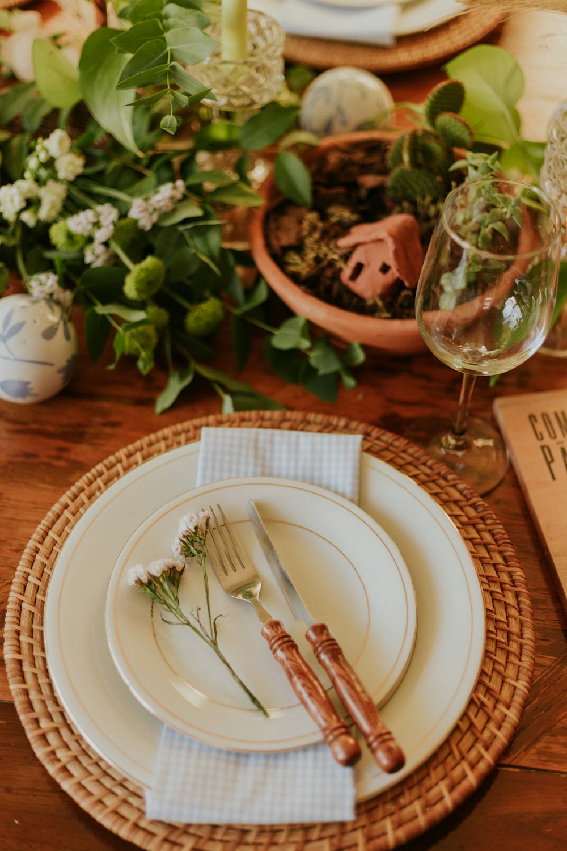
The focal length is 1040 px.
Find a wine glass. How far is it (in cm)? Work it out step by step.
Position in the image: (485, 308)
Edges: (459, 474), (505, 180)
Size in the image = √((505 − 459)² + (474 − 180)²) = 298 px
Real size ≈ 20.2 cm
Distance from the camera = focal length × real size ÷ size in the image = 1040 × 20.2 ÷ 298 = 70.5 cm
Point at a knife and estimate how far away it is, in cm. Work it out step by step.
Position in the image: (332, 660)
Edges: (248, 500), (396, 770)
Size in the image = √((396 − 248)² + (770 − 500)²) = 308 px
Real size ≈ 17.6 cm
Distance from the camera = focal length × real size ÷ size in the image = 1040 × 17.6 ÷ 308 = 59.4 cm
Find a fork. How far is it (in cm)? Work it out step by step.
Position in the image: (277, 636)
Edges: (211, 506), (351, 764)
Size in the image = √((351 − 211)² + (764 − 506)²) = 294 px
Real size ≈ 17.4 cm
Distance from the camera = focal length × real size ÷ size in the image = 1040 × 17.4 ÷ 294 = 61.6 cm
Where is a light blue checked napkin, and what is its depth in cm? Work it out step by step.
Position in the image: (261, 775)
Edges: (244, 823), (284, 432)
Size in the image = √((284 − 244)² + (823 − 432)²) = 393 px
Real size ≈ 22.1 cm
Distance from the camera = focal length × real size ÷ size in the image = 1040 × 22.1 ÷ 393 = 58.5 cm
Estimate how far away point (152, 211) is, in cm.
84.8
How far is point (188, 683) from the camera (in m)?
0.618
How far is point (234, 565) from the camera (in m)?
0.673
